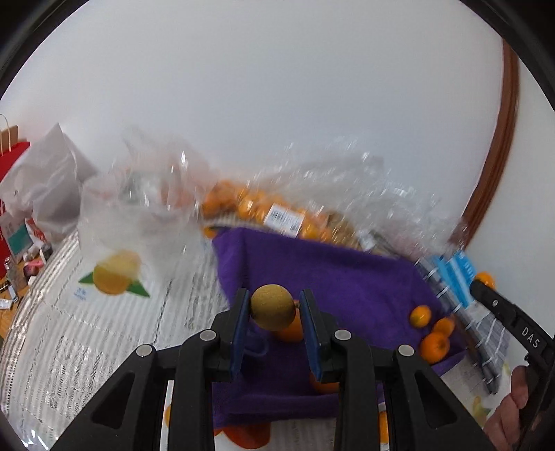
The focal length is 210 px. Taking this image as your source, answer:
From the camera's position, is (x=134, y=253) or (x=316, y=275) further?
(x=316, y=275)

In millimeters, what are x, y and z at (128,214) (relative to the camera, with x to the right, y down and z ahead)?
(-219, -39, 266)

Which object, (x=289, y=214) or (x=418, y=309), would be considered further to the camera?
(x=289, y=214)

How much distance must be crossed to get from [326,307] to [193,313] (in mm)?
151

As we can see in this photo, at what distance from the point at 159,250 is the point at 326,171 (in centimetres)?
32.3

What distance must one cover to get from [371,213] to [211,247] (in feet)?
1.04

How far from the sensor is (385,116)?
1.146 ft

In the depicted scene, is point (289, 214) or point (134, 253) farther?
point (289, 214)

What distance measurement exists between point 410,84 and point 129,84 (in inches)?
23.01

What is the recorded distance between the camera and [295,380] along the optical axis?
159mm

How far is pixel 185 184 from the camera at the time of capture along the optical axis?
0.619ft

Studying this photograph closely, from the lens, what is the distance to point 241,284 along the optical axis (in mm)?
204

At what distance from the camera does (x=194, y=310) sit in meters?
0.19

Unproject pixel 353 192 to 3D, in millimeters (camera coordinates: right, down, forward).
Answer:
(159, -97, 399)

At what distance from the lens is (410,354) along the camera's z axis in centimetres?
6.1

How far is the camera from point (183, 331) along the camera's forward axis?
0.17 meters

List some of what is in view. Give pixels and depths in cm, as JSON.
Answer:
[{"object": "small round tan-brown fruit", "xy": [272, 306], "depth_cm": 11.2}, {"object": "purple towel-lined tray", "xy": [347, 277], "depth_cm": 30.1}]

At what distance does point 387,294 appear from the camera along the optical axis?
29.0cm
